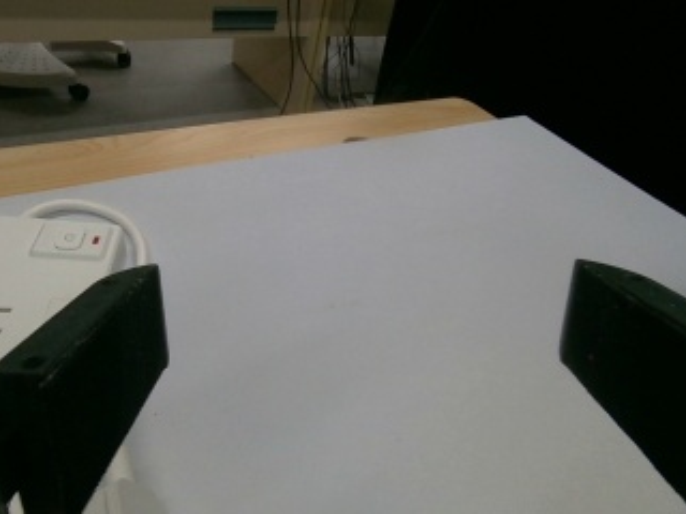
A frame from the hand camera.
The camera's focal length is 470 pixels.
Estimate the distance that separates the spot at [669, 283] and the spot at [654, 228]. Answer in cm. The distance is about 9.0 centimeters.
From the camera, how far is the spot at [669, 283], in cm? 40.7 centimeters, roughly.
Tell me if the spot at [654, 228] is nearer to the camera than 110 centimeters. Yes.
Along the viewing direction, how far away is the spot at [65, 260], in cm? 24.5 centimeters, roughly.
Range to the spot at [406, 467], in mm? About 234 millimeters.
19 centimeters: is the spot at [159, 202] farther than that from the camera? Yes.
